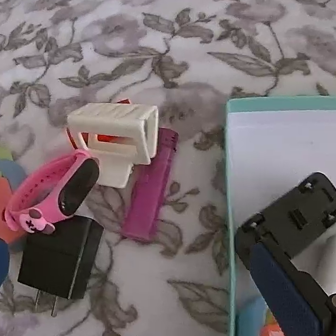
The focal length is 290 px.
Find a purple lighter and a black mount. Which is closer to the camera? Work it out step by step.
Purple lighter: pixel (152, 184), depth ≈ 18.9 cm
Black mount: pixel (300, 213), depth ≈ 14.0 cm
Compare the depths: 14.0 < 18.9
Closer: black mount
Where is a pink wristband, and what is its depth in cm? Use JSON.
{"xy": [55, 194], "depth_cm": 15.5}
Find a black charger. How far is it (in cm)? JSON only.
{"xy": [62, 257], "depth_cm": 15.8}
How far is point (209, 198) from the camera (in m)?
0.185
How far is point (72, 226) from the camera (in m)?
0.165
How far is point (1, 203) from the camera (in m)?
0.192
